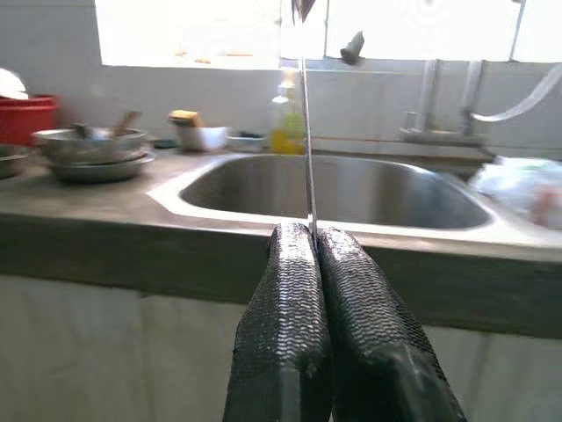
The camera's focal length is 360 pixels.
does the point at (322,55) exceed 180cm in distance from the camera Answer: No.
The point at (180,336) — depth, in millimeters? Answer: 412mm.
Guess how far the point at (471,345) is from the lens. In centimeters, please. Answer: 35.5cm.
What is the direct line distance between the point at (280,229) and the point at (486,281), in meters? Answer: 0.301m.
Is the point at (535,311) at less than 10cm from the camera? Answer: No.
